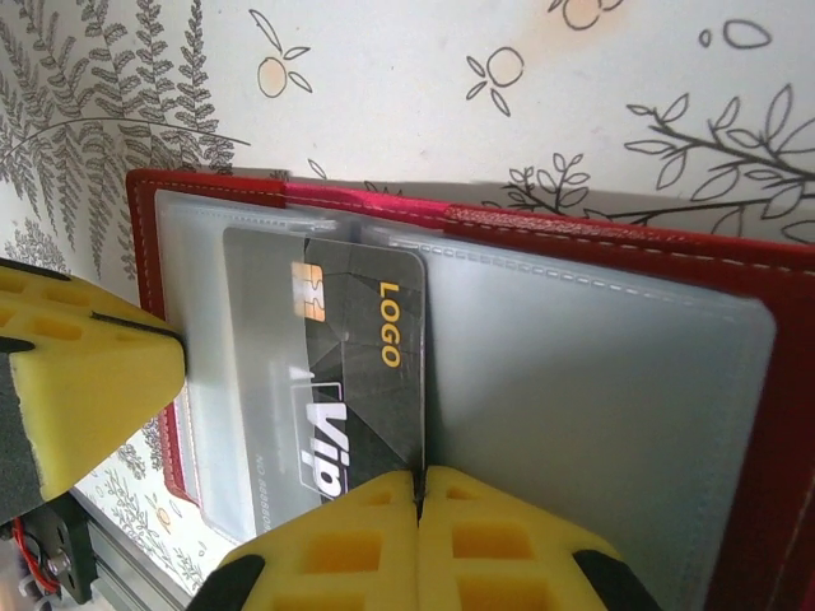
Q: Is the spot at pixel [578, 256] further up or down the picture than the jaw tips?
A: up
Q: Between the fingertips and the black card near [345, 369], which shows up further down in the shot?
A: the fingertips
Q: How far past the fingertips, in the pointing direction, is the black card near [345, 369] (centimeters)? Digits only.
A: 1.3
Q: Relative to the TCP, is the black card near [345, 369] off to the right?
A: nope
